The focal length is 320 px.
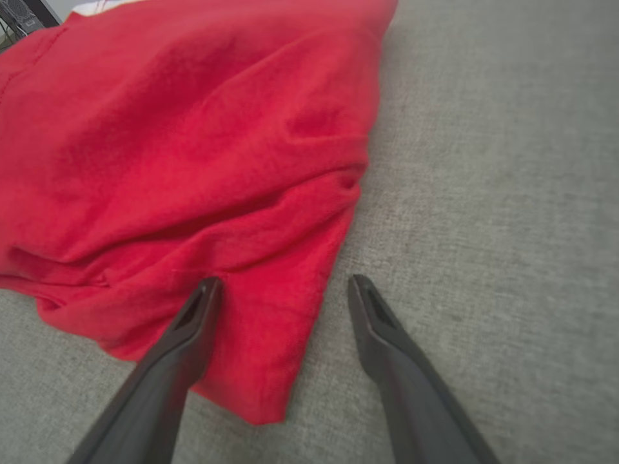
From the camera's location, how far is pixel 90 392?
0.103 metres

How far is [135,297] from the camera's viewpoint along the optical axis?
0.322 feet

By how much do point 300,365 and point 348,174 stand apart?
6.0 cm

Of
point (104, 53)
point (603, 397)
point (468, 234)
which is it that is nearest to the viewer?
point (603, 397)

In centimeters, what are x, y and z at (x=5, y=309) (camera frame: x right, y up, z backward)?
(-14.7, -3.7, -13.6)

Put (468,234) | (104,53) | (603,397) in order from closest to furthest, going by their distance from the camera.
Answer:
(603,397) → (468,234) → (104,53)

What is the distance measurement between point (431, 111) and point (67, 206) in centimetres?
13.1

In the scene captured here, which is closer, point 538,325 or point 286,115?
point 538,325

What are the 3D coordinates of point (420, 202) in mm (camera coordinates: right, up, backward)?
(33, 9, -101)

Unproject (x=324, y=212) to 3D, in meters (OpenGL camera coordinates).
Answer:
(0.004, 0.006, -0.102)

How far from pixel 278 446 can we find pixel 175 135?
0.340ft

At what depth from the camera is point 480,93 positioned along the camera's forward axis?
0.380 ft

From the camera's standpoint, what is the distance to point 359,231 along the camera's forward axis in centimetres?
10.2

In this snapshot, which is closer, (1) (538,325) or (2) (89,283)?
(1) (538,325)

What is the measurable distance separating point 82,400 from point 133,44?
136mm

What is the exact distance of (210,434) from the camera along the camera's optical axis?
0.286 ft

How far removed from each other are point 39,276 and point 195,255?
0.061 metres

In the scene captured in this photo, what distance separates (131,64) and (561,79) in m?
0.146

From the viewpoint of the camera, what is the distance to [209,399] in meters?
0.088

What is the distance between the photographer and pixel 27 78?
0.395ft

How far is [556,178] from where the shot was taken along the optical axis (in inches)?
3.65

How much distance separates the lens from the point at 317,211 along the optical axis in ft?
0.332
